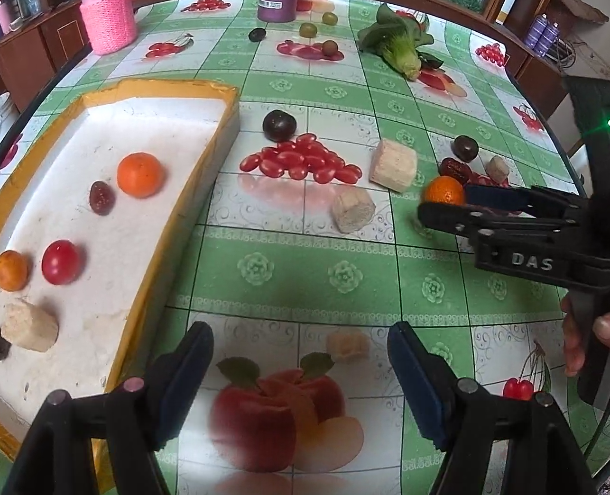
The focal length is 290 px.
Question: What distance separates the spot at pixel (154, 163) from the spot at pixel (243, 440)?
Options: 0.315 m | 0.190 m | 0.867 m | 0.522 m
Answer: 0.190 m

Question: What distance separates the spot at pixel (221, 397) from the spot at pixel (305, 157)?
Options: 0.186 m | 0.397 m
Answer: 0.186 m

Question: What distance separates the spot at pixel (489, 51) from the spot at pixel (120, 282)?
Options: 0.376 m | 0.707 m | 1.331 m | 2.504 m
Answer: 0.707 m

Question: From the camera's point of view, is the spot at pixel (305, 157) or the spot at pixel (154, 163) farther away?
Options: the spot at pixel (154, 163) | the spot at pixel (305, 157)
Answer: the spot at pixel (305, 157)

